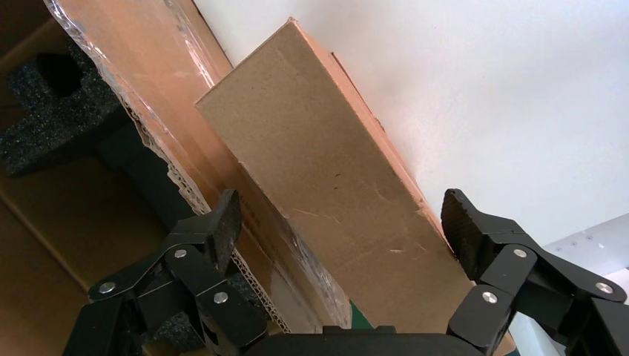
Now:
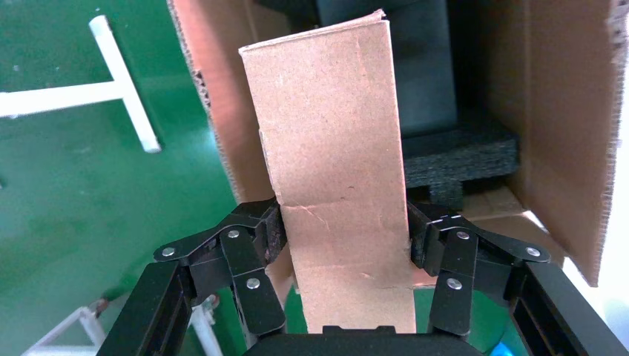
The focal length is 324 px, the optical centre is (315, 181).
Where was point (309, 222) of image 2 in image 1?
moved
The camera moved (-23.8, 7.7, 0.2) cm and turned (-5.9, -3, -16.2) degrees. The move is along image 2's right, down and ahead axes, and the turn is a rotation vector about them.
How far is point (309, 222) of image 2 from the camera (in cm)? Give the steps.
Match in image 1: it moved, so can't triangulate
Depth ≈ 14.2 cm
